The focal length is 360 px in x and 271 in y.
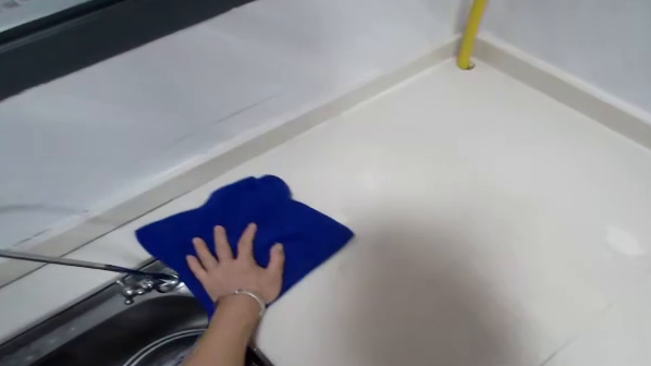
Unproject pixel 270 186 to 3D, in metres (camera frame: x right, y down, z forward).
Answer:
(-0.078, 0.011, 0.581)

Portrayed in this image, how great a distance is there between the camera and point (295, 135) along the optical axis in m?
0.648

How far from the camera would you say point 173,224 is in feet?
1.873

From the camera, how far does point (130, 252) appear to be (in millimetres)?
567

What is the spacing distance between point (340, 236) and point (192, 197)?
23.7 centimetres

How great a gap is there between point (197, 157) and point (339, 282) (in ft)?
1.038

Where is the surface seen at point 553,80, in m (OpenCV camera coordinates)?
(0.384, -0.227, 0.583)

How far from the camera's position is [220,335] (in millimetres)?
381

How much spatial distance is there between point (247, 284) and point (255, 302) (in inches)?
1.36

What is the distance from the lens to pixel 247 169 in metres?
0.606

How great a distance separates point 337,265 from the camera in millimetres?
471

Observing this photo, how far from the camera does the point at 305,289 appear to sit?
18.10 inches

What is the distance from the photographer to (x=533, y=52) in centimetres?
58.4

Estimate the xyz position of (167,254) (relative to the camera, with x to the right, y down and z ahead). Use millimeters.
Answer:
(-219, 139, 546)

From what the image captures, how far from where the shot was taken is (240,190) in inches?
22.92
